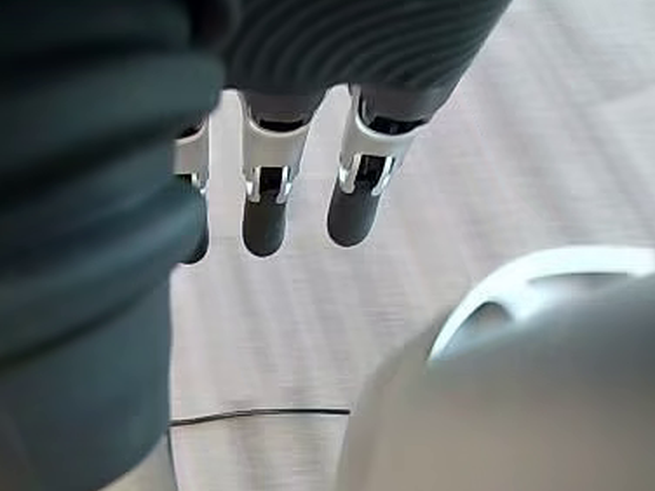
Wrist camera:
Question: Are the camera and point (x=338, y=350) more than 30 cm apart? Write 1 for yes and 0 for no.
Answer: 1

